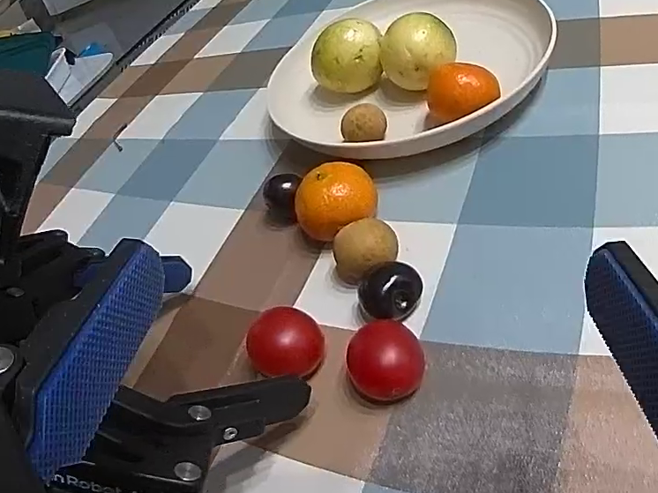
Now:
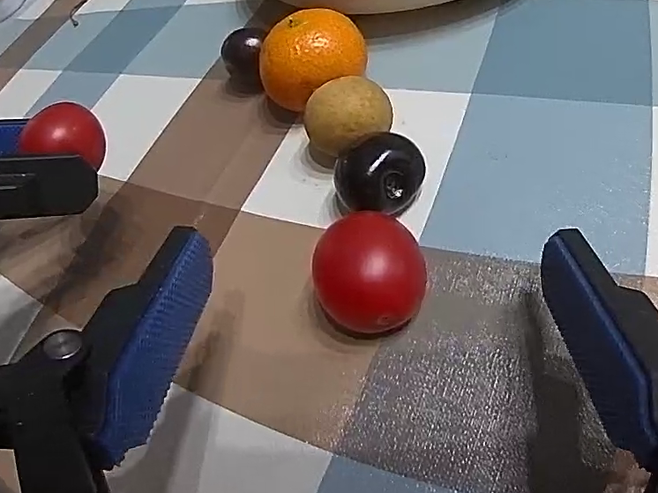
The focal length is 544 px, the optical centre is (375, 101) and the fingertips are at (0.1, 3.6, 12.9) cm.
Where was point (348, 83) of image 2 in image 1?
[365, 225]
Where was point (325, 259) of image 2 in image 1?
[354, 352]
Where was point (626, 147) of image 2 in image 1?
[572, 261]
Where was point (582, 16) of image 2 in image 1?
[545, 153]
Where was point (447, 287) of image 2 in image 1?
[440, 368]
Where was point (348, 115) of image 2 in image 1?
[366, 249]
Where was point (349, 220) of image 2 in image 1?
[370, 325]
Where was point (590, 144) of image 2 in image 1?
[546, 260]
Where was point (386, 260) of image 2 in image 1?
[397, 351]
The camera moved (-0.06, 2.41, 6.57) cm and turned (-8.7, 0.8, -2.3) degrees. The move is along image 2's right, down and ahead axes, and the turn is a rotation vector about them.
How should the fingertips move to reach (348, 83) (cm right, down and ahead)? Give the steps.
Match in image 1: (365, 225)
Lens distortion: small
Without the rotation = (365, 225) rotated by (8.7, -0.8, 2.3) degrees = (354, 140)
Parallax in y = 140 - 83 = 57 px
Pixels from centre = 140 - 101 = 39 px
Depth = (focal length * move down - pixels from centre * move ahead) / parallax = (544 * 2.41 - 39 * 6.57) / 57 = (1311.04 - 256.23) / 57 = 1054.81 / 57 = 18.5 cm
Right of the camera = (x - centre x) * depth / focal length = (348 - 375) * 18.5 / 544 = -0.9 cm
Down from the camera = (y - centre y) * depth / focal length = (83 - 101) * 18.5 / 544 = -0.6 cm
From the fingertips = (right, down, depth) - fingertips = (-0.9, -0.6, 18.5) - (0.1, 3.6, 12.9) = (-1.0, -4.2, 5.6) cm
Would closing now pinch that exact spot? no
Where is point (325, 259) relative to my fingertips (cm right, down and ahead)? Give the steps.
Match in image 1: (354, 352)
Lens distortion: too large to triangulate
Depth by eye: about 13.2 cm
Right of the camera: about -1.3 cm
Down from the camera: about 4.0 cm
From the fingertips = (right, down, depth) - fingertips = (-1.3, 4.0, 13.2) - (0.1, 3.6, 12.9) = (-1.4, 0.4, 0.3) cm
Would closing now pinch that exact spot? yes
